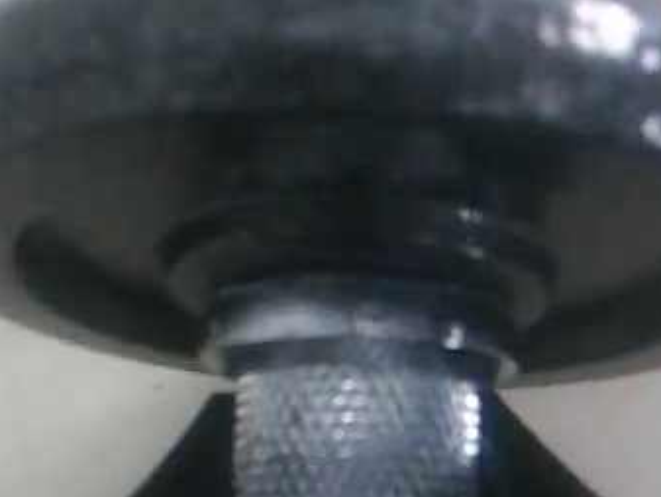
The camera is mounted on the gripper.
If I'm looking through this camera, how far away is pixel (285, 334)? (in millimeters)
93 millimetres
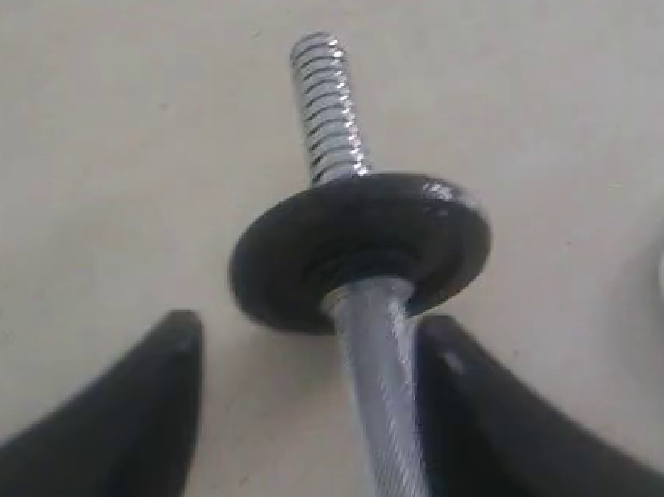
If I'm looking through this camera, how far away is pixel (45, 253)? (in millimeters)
311 millimetres
